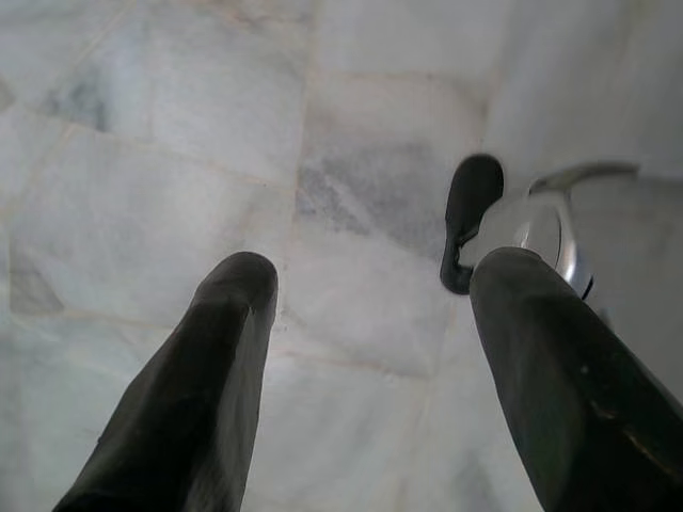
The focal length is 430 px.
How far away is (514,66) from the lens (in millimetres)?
549

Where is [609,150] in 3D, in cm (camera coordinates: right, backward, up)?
(34.8, -54.9, 14.2)

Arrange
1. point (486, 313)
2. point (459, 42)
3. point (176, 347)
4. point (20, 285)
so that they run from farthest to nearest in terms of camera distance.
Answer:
point (20, 285)
point (459, 42)
point (486, 313)
point (176, 347)

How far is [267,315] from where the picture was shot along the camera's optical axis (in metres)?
0.09

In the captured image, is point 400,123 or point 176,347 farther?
point 400,123

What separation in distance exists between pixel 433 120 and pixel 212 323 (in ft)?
1.84

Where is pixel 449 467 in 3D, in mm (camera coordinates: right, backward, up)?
(163, -642, -313)

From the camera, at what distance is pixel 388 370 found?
2.085ft

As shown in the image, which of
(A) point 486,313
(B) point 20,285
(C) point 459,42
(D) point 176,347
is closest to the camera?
(D) point 176,347

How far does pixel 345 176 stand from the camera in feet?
1.97

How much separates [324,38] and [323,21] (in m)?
0.02

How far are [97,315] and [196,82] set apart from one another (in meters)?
0.39

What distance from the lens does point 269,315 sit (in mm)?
96

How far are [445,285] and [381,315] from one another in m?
0.10

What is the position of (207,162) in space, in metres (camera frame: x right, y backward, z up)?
(-0.197, -0.625, 0.143)

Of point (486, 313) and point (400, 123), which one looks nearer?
point (486, 313)

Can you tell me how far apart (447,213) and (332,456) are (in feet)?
1.34

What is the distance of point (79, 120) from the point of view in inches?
24.82

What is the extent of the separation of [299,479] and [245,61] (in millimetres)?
639

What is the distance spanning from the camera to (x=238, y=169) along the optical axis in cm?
62.8

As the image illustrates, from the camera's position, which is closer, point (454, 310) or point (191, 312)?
point (191, 312)

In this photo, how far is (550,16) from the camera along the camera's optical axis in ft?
1.75

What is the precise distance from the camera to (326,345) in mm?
646
